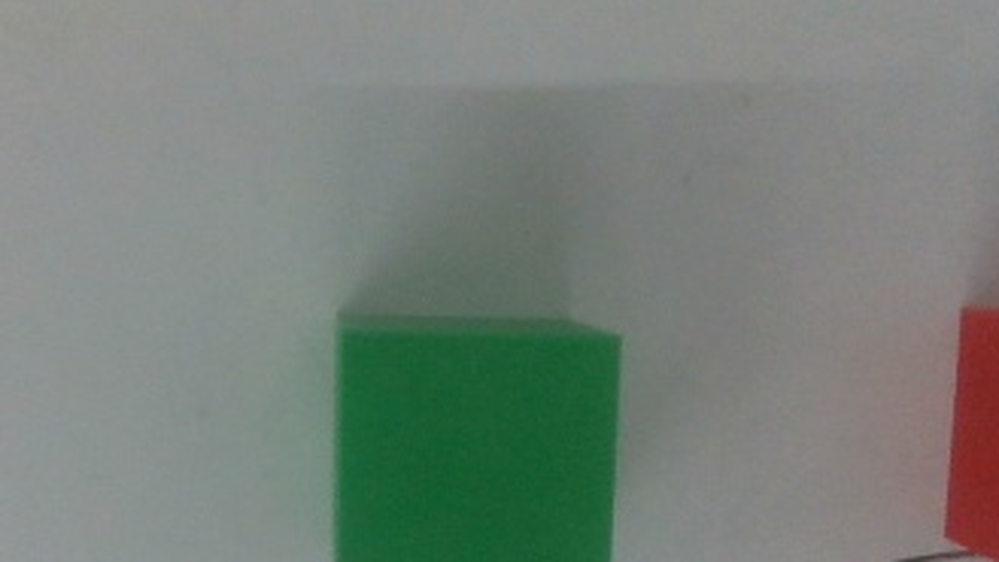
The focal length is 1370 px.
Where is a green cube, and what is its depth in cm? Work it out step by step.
Location: (478, 399)
Endpoints: (337, 459), (616, 464)
Apparent size = √((616 - 337)² + (464 - 459)²) = 279 px
True size ≈ 4.9 cm
Distance = focal length · true size / apparent size = 1370 · 4.9 / 279 = 24.1 cm
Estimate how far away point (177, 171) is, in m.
0.280
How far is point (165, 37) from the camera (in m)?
0.276
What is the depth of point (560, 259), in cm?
28.5
